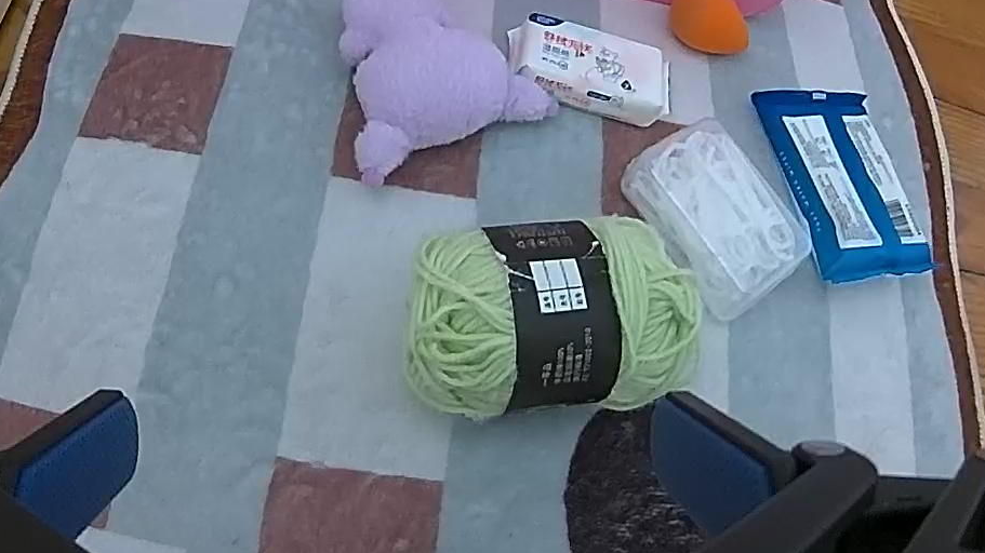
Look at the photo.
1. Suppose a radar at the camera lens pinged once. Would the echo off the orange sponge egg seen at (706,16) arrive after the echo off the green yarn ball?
yes
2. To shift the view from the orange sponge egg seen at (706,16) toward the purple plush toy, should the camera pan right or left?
left
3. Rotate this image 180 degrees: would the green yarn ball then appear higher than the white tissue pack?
yes
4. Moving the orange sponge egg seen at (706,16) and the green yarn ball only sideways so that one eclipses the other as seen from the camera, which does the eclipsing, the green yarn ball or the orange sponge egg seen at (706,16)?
the green yarn ball
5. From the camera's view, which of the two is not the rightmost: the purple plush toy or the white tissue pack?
the purple plush toy
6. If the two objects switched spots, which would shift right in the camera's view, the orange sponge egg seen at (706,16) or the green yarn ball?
the green yarn ball
